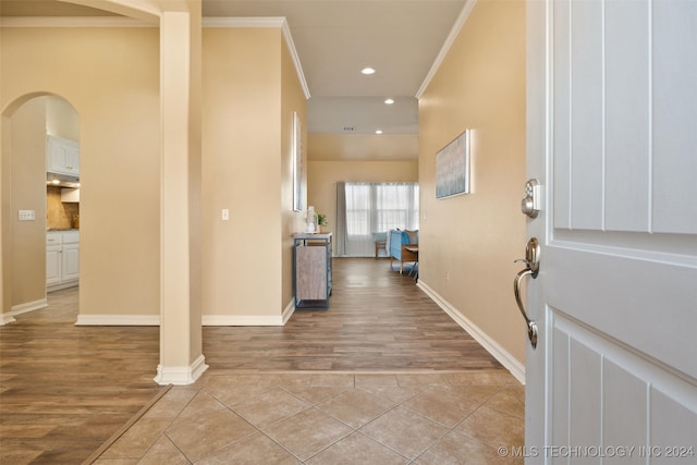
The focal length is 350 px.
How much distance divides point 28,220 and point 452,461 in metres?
4.86

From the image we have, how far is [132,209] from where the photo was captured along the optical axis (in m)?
3.49

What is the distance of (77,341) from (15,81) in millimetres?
2684

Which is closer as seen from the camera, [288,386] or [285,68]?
[288,386]

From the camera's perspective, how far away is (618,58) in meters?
0.59

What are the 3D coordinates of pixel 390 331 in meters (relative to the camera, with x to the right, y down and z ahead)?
(0.39, 0.92, 3.24)

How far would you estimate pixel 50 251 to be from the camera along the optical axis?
4.97m

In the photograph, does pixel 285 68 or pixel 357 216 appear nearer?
pixel 285 68

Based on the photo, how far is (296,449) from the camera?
61.9 inches

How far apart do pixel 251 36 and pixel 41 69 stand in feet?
6.91

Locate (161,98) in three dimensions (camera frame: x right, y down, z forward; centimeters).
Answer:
(-121, -87, 226)

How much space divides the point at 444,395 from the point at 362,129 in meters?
7.52

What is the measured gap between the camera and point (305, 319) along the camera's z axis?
3658mm

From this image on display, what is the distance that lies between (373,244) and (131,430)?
8.52 meters

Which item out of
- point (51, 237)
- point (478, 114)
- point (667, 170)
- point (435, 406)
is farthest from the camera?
point (51, 237)

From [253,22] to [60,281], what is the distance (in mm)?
4663

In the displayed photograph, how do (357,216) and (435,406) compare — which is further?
(357,216)

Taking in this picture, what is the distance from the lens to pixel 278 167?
11.4 feet

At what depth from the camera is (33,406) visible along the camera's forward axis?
193cm

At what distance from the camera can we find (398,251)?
282 inches

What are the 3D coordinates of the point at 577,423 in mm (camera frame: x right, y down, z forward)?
(468, 389, 711)

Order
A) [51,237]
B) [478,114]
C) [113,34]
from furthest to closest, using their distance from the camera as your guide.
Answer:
[51,237]
[113,34]
[478,114]

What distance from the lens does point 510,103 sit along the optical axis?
7.60ft
